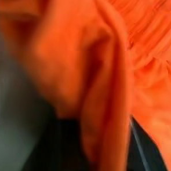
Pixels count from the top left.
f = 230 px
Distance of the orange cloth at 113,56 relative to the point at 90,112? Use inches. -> 0.7 inches
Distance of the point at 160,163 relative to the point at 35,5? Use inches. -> 2.2 inches
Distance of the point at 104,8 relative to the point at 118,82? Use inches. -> 0.9 inches
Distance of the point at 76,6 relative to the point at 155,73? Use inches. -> 2.7 inches
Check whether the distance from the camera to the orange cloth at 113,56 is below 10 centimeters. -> yes
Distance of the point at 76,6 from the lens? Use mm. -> 61 millimeters
